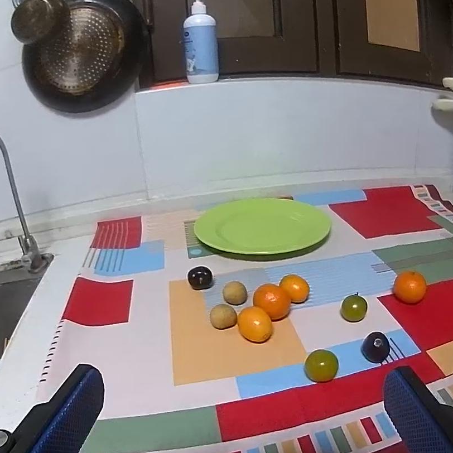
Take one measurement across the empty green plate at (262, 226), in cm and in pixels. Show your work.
Real size ≈ 21.8 cm
Edge pixels: (193, 228), (331, 228)
Size in the image = 331 - 193 = 138 px
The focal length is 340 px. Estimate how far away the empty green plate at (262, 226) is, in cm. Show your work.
Distance from the camera = focal length * real size / size in the image = 340 * 21.8 / 138 = 53.7 cm
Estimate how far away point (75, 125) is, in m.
0.52
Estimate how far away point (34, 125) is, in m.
0.50
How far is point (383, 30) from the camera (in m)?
0.59
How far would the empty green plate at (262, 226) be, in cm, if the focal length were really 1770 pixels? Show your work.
Distance from the camera = focal length * real size / size in the image = 1770 * 21.8 / 138 = 279.6 cm
